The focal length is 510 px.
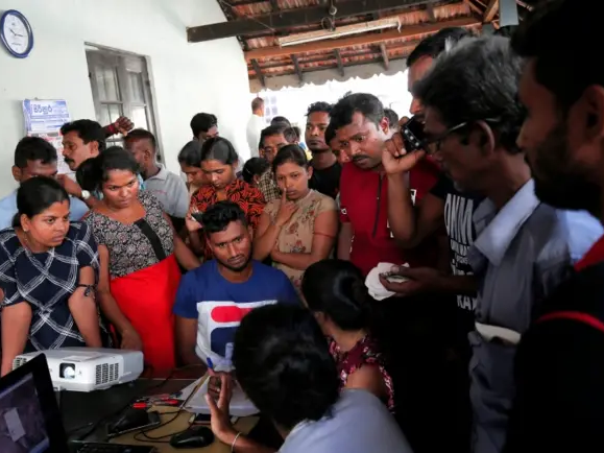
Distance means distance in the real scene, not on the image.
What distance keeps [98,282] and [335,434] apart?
52.8 inches

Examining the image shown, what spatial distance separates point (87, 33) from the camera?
4.22m

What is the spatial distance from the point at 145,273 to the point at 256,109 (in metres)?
4.17

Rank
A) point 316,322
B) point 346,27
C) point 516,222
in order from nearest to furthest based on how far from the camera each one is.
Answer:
point 516,222 → point 316,322 → point 346,27

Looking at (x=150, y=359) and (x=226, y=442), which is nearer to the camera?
(x=226, y=442)

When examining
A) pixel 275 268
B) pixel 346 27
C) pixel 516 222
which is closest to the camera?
pixel 516 222

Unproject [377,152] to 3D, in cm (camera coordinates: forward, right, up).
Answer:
(203, 30, 29)

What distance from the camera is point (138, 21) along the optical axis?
5142mm

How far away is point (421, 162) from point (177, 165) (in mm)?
4159

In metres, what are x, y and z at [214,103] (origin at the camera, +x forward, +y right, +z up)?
(7.27, -1.25, 1.74)

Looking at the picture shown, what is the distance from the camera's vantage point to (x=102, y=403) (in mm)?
1641

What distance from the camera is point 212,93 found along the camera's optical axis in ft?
23.6

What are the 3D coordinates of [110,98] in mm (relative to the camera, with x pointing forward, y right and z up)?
(4628, -1746, 1162)

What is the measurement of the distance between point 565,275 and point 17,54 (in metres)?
3.64

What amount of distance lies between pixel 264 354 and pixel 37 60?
3361 mm

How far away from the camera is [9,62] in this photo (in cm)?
334

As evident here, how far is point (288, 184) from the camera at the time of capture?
96.5 inches

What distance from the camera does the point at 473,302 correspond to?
1560mm

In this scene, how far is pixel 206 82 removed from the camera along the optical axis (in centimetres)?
697

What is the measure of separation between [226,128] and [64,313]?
620cm

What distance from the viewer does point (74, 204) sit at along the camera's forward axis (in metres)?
2.64

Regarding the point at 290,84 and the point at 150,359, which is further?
the point at 290,84

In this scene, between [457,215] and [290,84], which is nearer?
[457,215]
